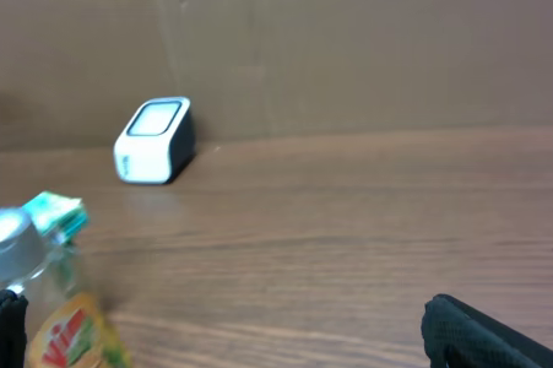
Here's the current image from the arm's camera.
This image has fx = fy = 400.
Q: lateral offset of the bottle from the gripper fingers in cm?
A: 10.3 cm to the left.
